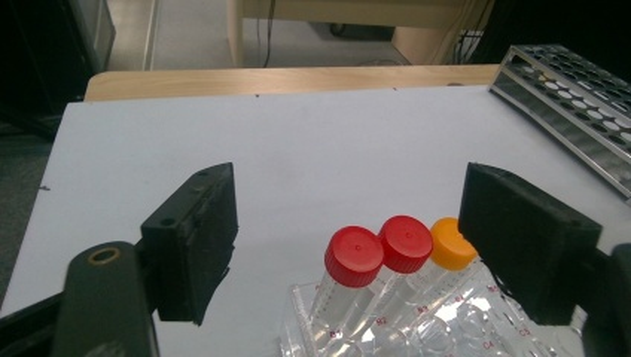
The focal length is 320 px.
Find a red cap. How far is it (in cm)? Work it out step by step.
Pixel: (353, 256)
Edge pixels: (340, 283), (367, 230)
Size in pixels = √((367 − 340)² + (283 − 230)²) = 59 px
Physical size ≈ 2.2 cm
Depth = focal length × physical size / size in pixels = 320 × 2.2 / 59 = 11.9 cm
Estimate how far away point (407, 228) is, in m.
0.13
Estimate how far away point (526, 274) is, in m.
0.08
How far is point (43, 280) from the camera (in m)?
0.21
